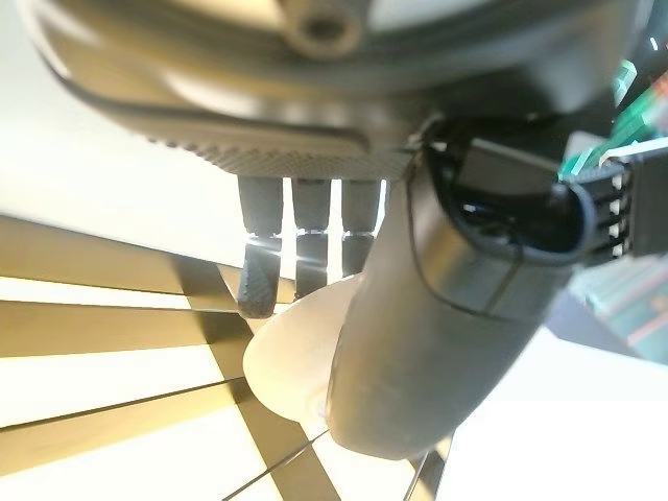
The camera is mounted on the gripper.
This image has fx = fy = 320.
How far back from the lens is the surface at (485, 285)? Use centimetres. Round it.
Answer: 5 centimetres
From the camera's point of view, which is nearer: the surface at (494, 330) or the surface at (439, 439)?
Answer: the surface at (494, 330)
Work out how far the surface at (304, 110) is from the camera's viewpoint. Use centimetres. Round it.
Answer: 6 centimetres
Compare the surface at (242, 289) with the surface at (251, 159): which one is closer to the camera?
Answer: the surface at (251, 159)
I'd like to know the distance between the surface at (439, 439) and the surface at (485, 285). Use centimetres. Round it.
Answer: 5 centimetres
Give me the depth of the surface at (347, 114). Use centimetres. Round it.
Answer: 6 centimetres
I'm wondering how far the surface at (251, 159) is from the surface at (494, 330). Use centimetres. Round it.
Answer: 7 centimetres
